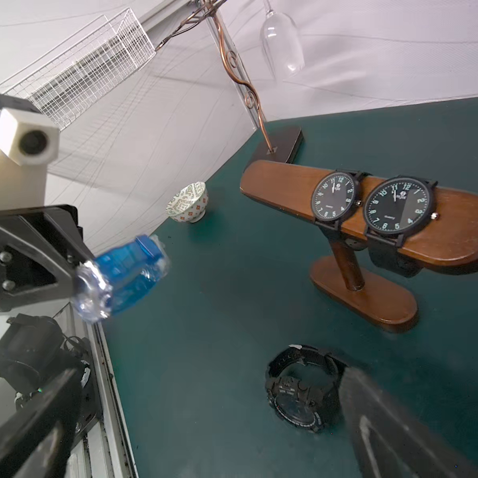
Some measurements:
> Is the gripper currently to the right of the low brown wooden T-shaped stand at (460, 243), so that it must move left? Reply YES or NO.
NO.
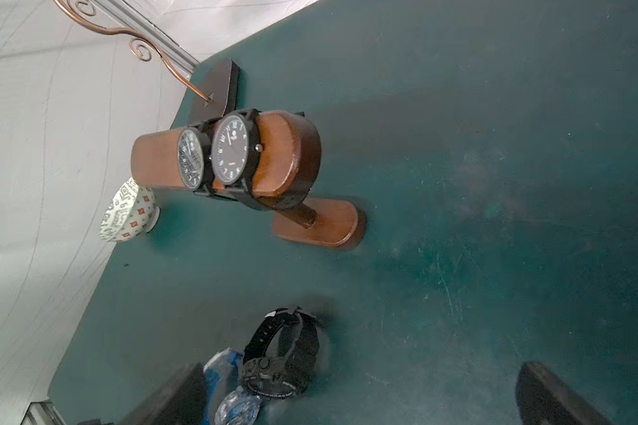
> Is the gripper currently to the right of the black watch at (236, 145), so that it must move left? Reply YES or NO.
YES.
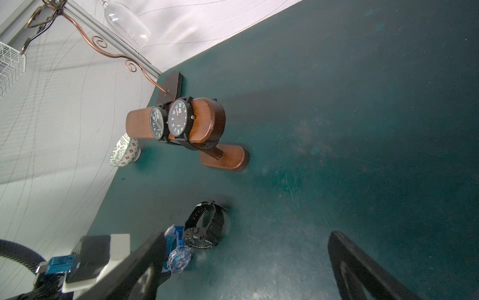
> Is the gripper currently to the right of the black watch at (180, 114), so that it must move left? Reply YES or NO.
YES.
